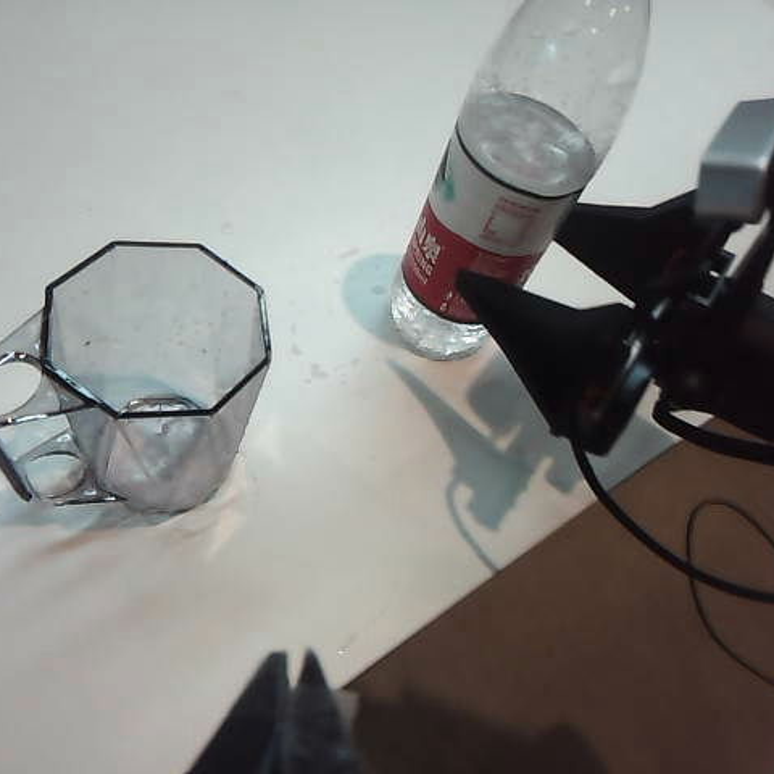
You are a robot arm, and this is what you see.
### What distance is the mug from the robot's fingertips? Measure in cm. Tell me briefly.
I estimate 26.1 centimetres.

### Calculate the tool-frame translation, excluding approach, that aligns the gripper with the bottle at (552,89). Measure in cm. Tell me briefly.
Move 7.8 centimetres right and 4.4 centimetres up.

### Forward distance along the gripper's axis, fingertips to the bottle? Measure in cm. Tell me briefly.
23.4 centimetres more.

